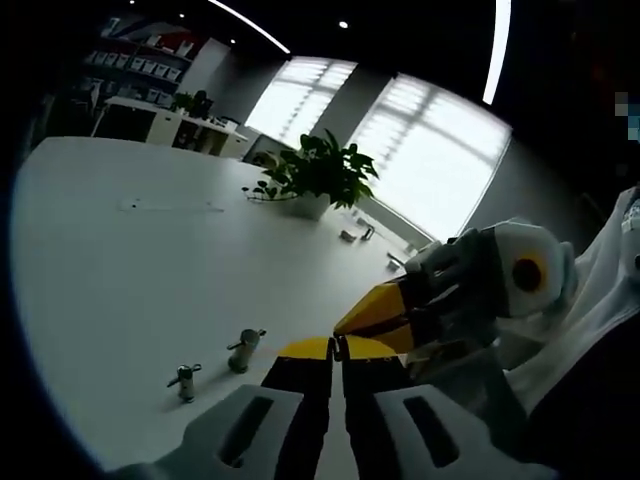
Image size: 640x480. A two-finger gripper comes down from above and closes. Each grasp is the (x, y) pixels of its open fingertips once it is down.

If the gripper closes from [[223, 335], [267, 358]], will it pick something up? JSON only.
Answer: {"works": true}

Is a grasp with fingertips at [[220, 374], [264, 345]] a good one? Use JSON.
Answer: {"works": true}

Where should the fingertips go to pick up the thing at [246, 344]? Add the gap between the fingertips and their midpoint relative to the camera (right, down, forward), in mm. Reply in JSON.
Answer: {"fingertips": [[213, 352], [262, 355]], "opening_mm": 56, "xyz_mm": [-101, 117, 185]}

